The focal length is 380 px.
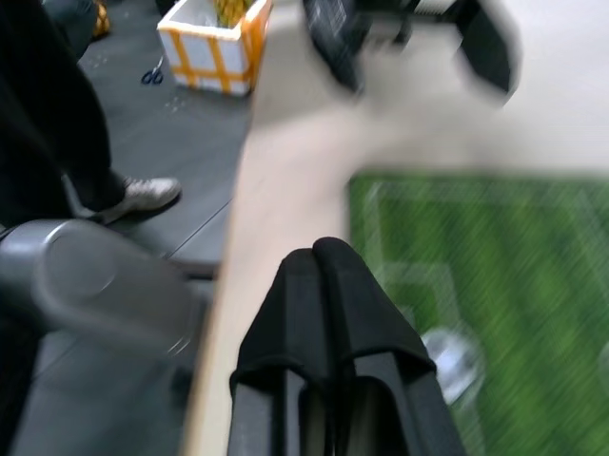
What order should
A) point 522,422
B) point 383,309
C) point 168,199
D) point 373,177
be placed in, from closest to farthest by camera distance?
point 383,309 < point 522,422 < point 373,177 < point 168,199

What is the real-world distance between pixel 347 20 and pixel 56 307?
1.010 feet

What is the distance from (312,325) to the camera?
2.50 inches

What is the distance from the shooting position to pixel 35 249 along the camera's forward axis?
0.307 meters

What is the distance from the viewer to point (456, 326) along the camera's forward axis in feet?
0.549

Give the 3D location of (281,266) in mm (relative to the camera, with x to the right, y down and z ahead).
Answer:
(-4, 8, 80)

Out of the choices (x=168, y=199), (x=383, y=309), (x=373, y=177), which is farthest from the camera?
(x=168, y=199)

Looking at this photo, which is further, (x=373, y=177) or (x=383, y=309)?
(x=373, y=177)

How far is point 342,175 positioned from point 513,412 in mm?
144

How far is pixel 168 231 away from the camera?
39.43 inches

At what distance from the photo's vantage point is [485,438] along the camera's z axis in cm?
14.3

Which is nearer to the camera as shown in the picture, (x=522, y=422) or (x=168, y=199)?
(x=522, y=422)

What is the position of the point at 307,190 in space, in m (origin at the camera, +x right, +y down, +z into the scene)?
(0.005, -0.022, 0.222)

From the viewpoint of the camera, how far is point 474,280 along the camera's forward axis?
0.179m

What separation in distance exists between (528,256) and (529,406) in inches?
2.78

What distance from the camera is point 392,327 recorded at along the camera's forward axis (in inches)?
2.46

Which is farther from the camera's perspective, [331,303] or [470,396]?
[470,396]

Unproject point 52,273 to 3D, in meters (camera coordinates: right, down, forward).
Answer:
(-0.204, 0.038, 0.309)

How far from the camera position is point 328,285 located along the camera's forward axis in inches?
2.82

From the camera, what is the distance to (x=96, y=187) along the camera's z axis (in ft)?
3.025

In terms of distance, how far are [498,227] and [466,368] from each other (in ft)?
0.252

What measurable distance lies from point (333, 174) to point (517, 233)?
0.104 metres
